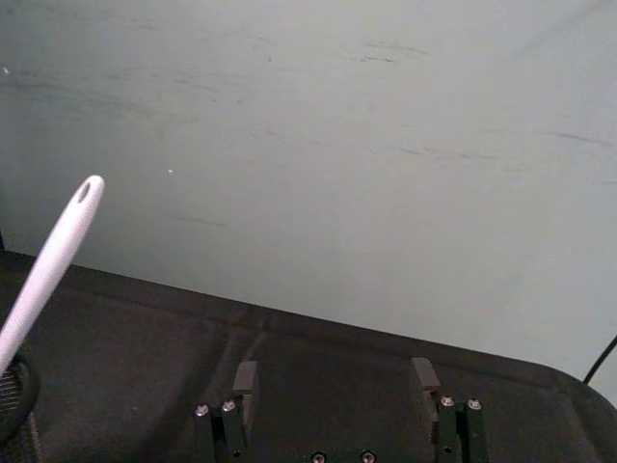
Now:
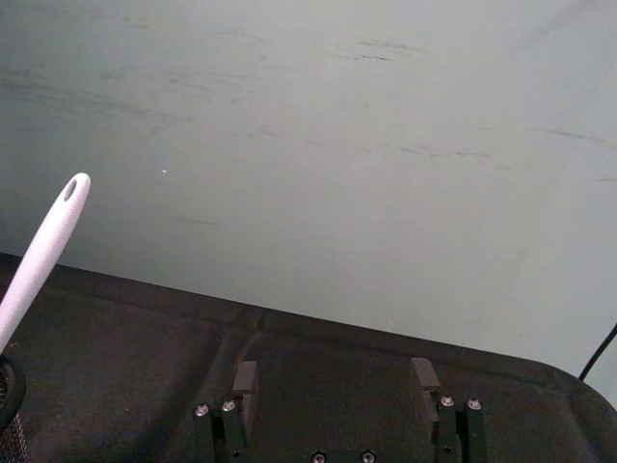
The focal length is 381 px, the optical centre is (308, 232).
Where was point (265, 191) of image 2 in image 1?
[270, 191]
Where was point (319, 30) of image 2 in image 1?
[325, 32]
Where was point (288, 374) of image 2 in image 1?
[293, 375]
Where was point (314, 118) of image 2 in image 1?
[320, 119]
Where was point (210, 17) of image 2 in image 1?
[217, 19]
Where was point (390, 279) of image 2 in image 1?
[394, 280]
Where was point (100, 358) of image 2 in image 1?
[108, 357]
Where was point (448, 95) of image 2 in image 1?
[454, 98]
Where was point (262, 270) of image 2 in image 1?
[267, 270]
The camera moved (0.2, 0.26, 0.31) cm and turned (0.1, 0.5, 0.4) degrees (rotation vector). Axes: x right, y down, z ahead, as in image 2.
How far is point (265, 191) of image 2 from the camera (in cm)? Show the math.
In image 1: (270, 191)
Lens distortion: small
With the camera's turn undone = (270, 191) rotated by (-0.1, -0.5, -0.4) degrees = (266, 192)
Shift in x = 266 - 265 = 1 px, too small to triangulate
Estimated depth: about 67.5 cm
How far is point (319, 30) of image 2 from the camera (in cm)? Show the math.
In image 1: (325, 32)
Lens distortion: small
With the camera's turn undone = (325, 32) rotated by (-0.1, -0.5, -0.4) degrees = (320, 33)
Shift in y = 33 - 30 = 3 px, too small to triangulate
Estimated depth: about 56.4 cm
